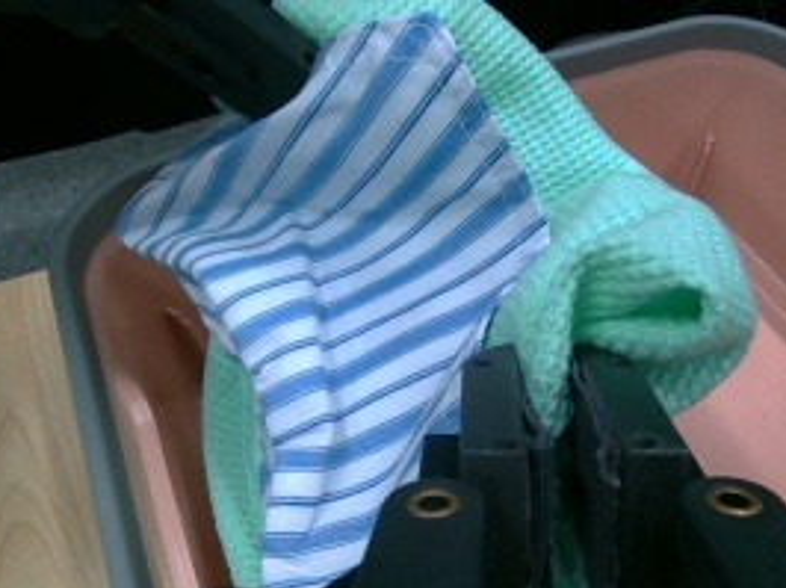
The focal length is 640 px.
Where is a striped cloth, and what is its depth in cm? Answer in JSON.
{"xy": [344, 228], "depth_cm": 13.4}
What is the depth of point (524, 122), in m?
0.14
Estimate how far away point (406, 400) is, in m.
0.11
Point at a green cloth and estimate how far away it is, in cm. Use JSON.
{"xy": [636, 288], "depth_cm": 9.9}
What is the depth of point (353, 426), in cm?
11.1
